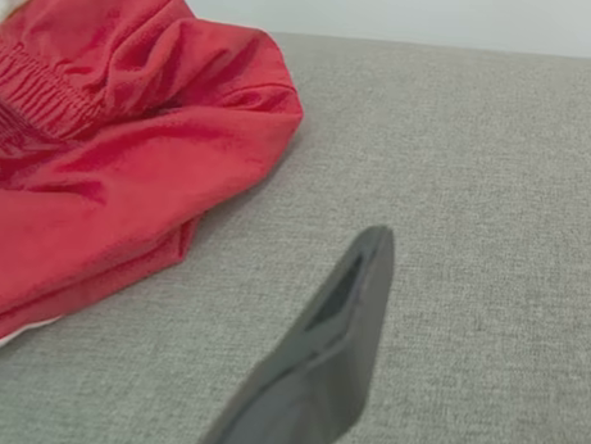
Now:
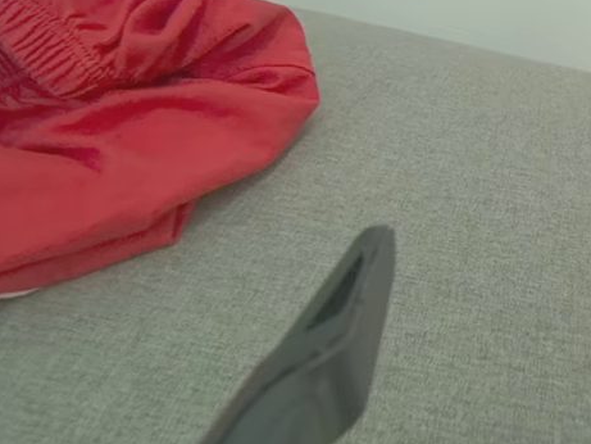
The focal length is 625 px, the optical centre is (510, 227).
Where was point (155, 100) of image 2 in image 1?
[147, 131]
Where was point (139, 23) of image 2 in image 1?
[122, 62]
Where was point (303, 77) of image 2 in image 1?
[284, 94]
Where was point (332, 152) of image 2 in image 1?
[320, 160]
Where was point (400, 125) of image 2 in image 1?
[382, 127]
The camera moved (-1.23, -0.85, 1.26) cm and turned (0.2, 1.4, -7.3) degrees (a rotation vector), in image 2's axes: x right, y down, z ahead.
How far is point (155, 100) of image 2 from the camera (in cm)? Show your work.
Match in image 1: (147, 131)
Lens distortion: small
Without the rotation = (147, 131) rotated by (-0.2, -1.4, 7.3) degrees = (142, 85)
Disparity in y = 85 - 100 = -15 px
Pixels from centre = 85 - 227 = -142 px
Depth = (focal length × move down - pixels from centre × move ahead) / disparity = (625 × (-0.85) - (-142) × 1.26) / (-15) = (-531.25 - (-178.92)) / (-15) = -352.33 / (-15) = 23.5 cm
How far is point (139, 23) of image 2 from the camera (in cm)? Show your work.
Match in image 1: (122, 62)
Lens distortion: too large to triangulate
Estimated depth ≈ 22.6 cm
